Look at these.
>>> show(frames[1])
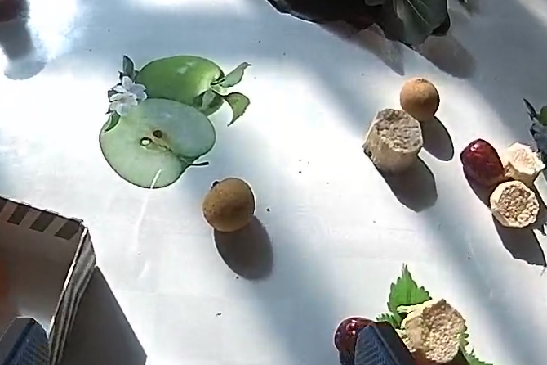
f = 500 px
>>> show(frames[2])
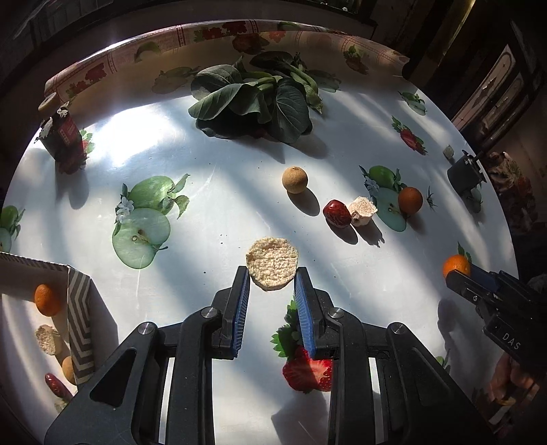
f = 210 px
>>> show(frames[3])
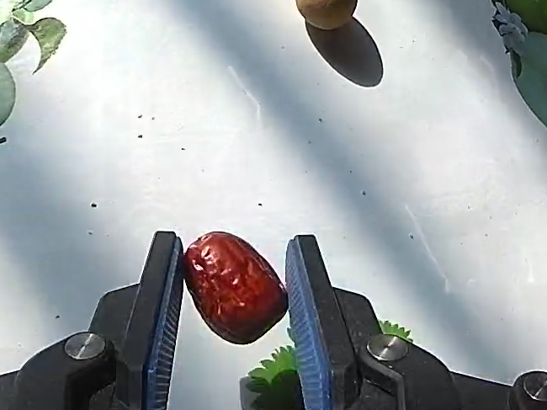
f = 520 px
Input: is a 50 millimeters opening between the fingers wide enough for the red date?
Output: yes
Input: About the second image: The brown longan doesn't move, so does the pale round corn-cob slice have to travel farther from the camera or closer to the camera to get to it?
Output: farther
